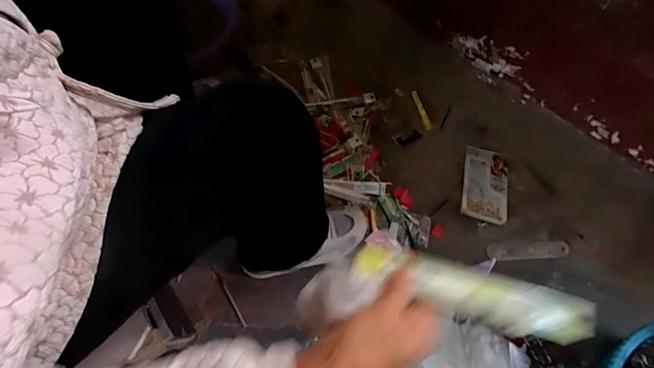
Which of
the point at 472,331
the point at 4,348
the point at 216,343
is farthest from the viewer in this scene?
the point at 472,331

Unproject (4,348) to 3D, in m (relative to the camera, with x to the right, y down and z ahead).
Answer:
(-0.129, 0.066, 0.146)

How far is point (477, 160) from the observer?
826 mm

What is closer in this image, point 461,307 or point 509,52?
point 461,307

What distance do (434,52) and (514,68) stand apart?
0.663 ft

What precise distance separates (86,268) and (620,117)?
101.6 centimetres

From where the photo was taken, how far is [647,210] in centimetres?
81.0

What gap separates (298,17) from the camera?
40.83 inches

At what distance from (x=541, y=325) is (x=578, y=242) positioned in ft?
2.098

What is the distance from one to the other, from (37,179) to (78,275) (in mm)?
120

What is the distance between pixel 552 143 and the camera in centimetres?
87.7

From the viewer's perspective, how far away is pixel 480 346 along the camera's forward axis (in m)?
0.654

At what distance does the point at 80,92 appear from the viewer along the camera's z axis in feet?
0.933

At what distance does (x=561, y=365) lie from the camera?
0.675m

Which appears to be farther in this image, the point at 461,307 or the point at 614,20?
the point at 614,20

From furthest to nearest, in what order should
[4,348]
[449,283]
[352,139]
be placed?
[352,139], [449,283], [4,348]

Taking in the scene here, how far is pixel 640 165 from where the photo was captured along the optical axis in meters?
0.853

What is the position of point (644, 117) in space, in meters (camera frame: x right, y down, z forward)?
(0.685, -0.143, 0.785)

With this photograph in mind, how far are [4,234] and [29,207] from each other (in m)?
0.019

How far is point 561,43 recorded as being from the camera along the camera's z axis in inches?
30.49

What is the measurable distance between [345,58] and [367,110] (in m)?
0.288

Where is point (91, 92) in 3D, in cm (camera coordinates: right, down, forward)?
(-18.7, -7.2, 28.9)

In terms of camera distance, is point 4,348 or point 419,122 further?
point 419,122
